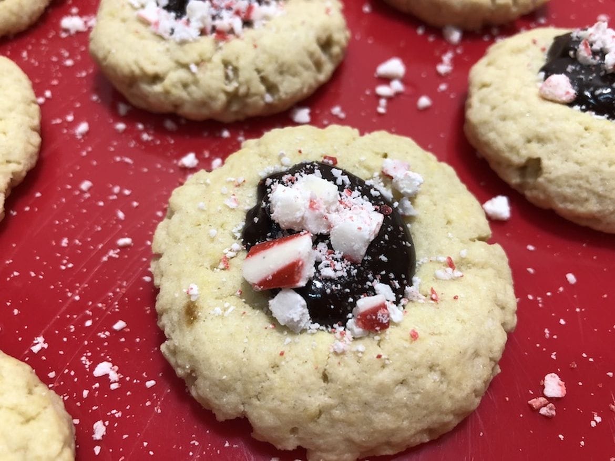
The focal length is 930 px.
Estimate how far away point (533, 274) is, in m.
0.173
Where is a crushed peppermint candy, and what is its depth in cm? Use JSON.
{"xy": [557, 89], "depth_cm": 17.4}
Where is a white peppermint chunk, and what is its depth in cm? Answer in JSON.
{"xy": [288, 206], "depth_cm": 14.8}
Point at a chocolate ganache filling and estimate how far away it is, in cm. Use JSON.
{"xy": [360, 275], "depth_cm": 15.0}
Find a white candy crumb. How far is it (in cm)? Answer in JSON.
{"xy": [290, 309], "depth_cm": 14.6}
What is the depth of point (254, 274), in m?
0.148
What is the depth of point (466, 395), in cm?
15.0
